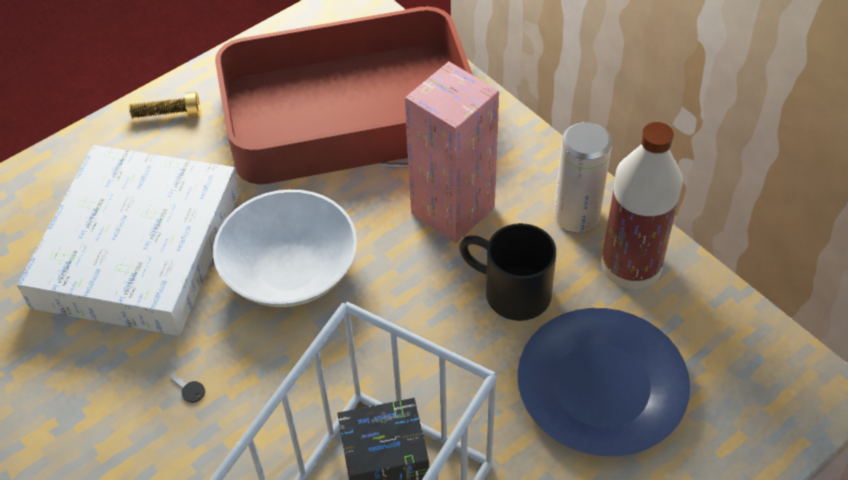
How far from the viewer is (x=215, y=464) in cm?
112.9

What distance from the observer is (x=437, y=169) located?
3.985 feet

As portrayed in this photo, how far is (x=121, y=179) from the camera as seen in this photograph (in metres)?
1.301

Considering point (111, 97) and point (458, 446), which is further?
point (111, 97)

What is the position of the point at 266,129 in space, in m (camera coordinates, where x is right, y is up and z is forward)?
(-0.195, 0.137, 1.403)

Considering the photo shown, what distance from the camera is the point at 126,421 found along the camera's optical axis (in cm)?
116.1

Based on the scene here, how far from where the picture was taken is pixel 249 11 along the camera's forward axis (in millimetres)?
2815

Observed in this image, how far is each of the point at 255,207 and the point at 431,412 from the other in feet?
1.040

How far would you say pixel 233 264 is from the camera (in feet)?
4.123

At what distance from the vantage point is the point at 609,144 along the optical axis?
3.937ft

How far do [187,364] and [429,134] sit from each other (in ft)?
1.160

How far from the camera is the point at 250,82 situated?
1.454m

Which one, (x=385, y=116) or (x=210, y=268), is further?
(x=385, y=116)

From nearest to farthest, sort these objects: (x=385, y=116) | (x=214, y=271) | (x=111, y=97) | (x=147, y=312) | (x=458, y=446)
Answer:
1. (x=458, y=446)
2. (x=147, y=312)
3. (x=214, y=271)
4. (x=385, y=116)
5. (x=111, y=97)

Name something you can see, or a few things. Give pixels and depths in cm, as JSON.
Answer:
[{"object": "bowl", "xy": [285, 247], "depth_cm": 128.8}, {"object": "key", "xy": [190, 389], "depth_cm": 117.9}]

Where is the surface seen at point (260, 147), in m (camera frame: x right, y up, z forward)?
(-0.189, 0.107, 1.305)

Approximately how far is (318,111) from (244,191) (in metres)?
0.151

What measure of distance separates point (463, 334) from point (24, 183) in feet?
1.868
